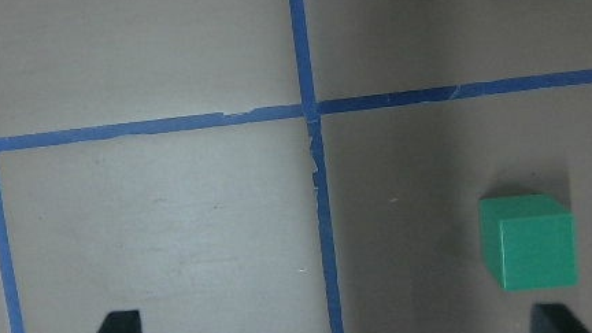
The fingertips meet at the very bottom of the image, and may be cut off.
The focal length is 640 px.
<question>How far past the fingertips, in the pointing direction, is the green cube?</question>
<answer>24.9 centimeters</answer>
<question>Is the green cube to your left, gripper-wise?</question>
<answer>no</answer>
